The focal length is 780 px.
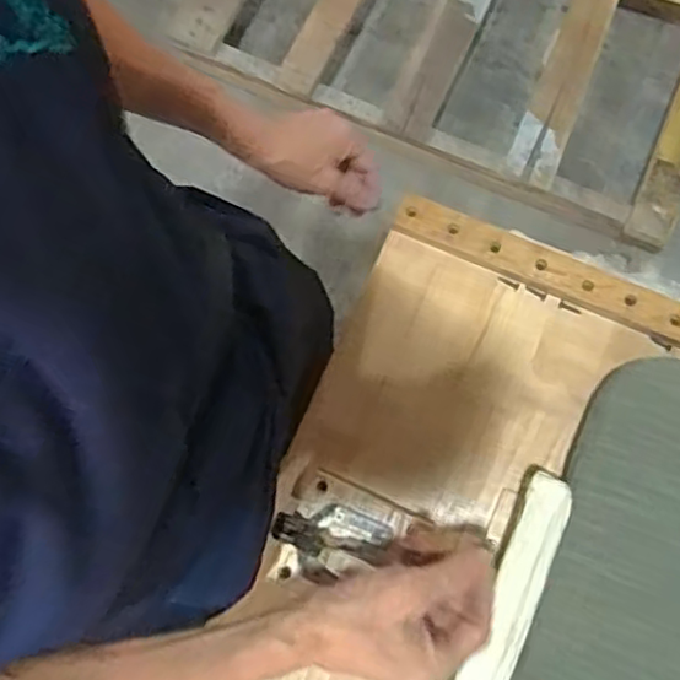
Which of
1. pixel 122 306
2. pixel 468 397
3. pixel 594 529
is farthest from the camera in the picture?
pixel 468 397

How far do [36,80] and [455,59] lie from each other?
1.309 metres

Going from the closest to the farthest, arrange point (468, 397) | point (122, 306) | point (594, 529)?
1. point (122, 306)
2. point (594, 529)
3. point (468, 397)

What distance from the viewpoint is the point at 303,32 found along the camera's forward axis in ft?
4.754

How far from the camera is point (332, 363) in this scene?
65.6cm

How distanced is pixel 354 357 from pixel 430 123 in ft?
2.833

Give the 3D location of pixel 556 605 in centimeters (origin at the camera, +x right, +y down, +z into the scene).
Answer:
(14.8, 17.7, 53.3)

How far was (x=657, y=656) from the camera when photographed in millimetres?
517

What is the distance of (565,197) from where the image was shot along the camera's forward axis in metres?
1.316

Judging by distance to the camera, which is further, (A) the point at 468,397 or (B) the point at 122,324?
(A) the point at 468,397

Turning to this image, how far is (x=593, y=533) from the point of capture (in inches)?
21.17

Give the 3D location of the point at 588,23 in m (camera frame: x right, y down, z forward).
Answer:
(0.477, -0.608, 1.398)

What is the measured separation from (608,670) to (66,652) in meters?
0.329

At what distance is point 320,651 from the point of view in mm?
467

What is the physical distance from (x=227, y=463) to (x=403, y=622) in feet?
0.442

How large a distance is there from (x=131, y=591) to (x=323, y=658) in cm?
11.3

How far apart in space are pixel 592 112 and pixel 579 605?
3.892 ft

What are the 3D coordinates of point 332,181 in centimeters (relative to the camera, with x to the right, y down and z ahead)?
(-0.5, -13.2, 64.0)

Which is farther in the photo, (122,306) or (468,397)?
(468,397)

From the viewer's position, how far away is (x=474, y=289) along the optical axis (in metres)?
0.646

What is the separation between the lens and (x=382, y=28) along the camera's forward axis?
1563 millimetres

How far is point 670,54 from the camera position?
141.9 centimetres

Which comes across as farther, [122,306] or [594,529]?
[594,529]
